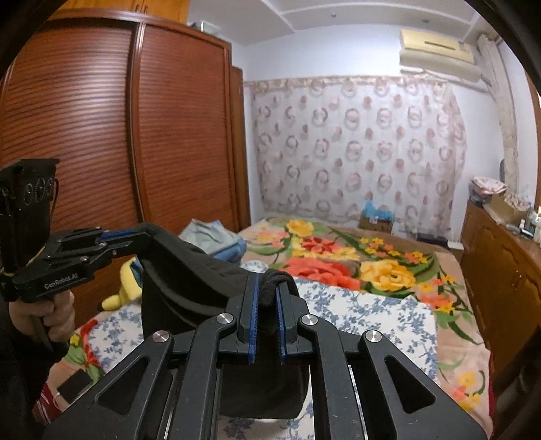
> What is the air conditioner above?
The curtained window
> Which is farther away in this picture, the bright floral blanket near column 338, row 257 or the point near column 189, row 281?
bright floral blanket
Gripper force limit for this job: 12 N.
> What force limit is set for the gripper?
The gripper force limit is 12 N.
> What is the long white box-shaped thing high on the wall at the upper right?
It is an air conditioner.
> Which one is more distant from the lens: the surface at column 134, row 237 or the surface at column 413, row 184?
surface at column 413, row 184
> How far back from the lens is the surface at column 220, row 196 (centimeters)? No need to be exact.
136
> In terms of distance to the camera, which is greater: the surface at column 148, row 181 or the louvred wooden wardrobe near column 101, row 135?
surface at column 148, row 181
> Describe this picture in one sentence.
A robot gripper holds a piece of dark cloth in a bedroom with a flower-patterned bed, a tall wooden wardrobe and a curtained window.
